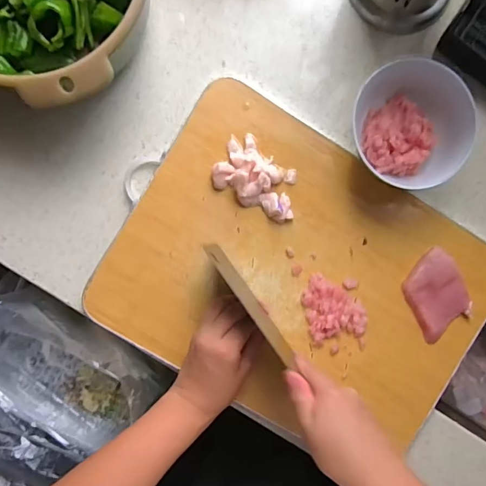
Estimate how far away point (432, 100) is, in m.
0.422
